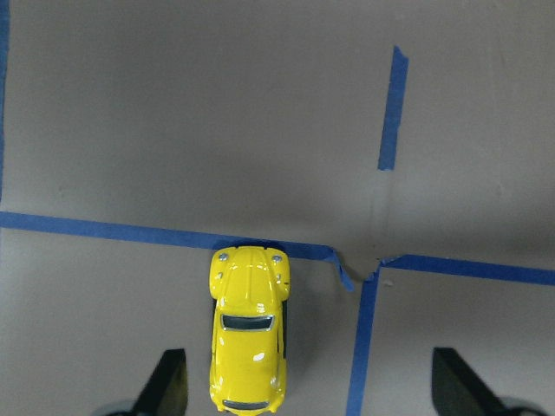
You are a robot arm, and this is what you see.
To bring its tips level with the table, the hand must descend 3.8 in.
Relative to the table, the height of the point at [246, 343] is 1.4 in.
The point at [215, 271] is 0.8 in above the table.
